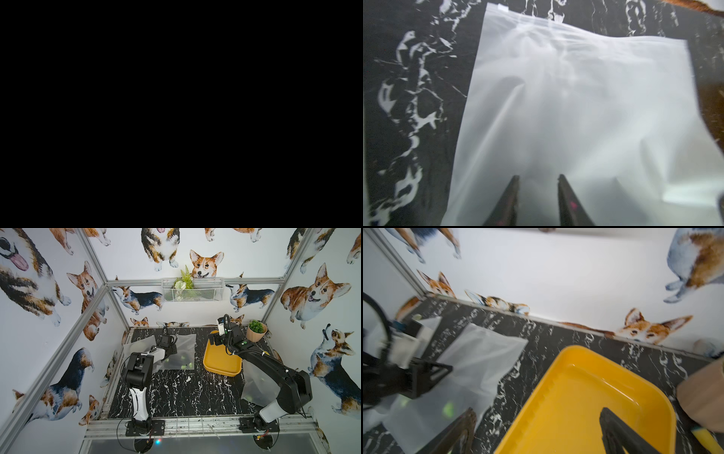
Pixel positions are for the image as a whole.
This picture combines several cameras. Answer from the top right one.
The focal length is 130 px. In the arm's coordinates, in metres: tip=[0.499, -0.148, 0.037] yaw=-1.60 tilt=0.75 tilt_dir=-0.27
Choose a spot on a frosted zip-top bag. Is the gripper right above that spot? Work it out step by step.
Frosted zip-top bag: pixel (578, 98)
Going straight down, the gripper lands at: (533, 174)
Gap right in the picture ≈ 0.047 m
Gap up in the picture ≈ 0.071 m
Picture right, in the arm's axes = (cos(yaw), sin(yaw)) = (cos(-1.60), sin(-1.60)) = (-0.029, -1.000)
Picture up, in the arm's axes = (-sin(yaw), cos(yaw)) = (1.000, -0.029)
Move = gap right × picture right + gap up × picture up = 0.047 × (-0.029, -1.000) + 0.071 × (1.000, -0.029) = (0.070, -0.049) m
New position = tip + move = (0.499, -0.148) + (0.070, -0.049) = (0.569, -0.197) m
Length of the move = √(0.070² + (-0.049)²) = 0.085 m
Lined up (within 0.02 m)? 0.085 ≥ 0.02, so no
